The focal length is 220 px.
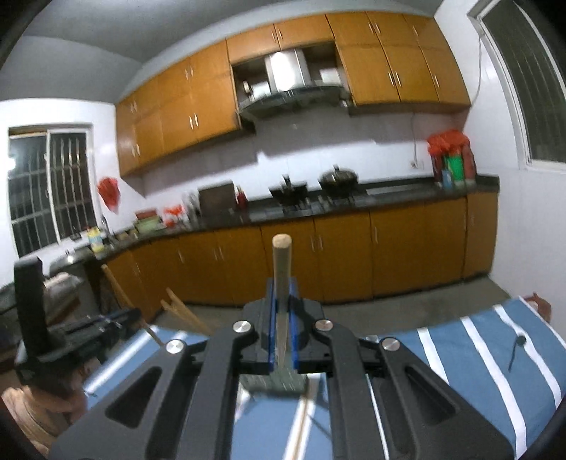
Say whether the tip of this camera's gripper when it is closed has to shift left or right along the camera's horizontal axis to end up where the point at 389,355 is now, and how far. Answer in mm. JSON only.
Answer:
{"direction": "right", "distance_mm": 36}

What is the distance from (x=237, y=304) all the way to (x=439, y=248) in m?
1.68

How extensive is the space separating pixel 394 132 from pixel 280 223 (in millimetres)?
1340

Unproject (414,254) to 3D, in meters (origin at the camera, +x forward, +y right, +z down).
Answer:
(1.337, 0.952, 0.171)

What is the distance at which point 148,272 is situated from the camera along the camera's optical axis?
5.652 ft

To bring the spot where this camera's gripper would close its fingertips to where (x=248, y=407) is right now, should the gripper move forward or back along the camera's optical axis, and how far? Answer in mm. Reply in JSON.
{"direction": "forward", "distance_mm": 179}

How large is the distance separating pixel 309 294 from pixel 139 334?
1.26 m

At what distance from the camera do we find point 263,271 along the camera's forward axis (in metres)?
1.62

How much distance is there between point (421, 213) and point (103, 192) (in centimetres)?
289.5

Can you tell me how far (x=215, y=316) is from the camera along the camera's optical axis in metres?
1.71

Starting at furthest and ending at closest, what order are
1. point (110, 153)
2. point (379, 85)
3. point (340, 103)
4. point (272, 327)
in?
point (110, 153) → point (340, 103) → point (379, 85) → point (272, 327)

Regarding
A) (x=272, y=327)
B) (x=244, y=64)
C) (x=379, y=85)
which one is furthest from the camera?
(x=244, y=64)

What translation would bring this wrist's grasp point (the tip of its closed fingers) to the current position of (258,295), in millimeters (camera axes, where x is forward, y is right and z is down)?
(1565, -187, 488)

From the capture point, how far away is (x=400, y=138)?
5.365 feet

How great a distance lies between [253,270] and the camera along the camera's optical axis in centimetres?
163.4

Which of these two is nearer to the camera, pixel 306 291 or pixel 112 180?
pixel 306 291

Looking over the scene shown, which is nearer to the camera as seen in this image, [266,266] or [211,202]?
[266,266]

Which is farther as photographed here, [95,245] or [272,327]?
[95,245]

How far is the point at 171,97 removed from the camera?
160.4cm

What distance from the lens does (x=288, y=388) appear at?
0.33 metres

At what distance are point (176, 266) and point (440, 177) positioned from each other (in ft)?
8.28

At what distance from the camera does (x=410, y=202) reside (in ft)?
4.12

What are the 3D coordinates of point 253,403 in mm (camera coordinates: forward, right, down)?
(318, -55, 333)

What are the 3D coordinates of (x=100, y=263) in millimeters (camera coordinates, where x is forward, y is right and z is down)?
(1275, -1441, 262)

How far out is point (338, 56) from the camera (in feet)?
4.30

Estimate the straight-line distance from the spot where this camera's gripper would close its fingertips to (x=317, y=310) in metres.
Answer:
0.04

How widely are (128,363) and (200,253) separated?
52.15 inches
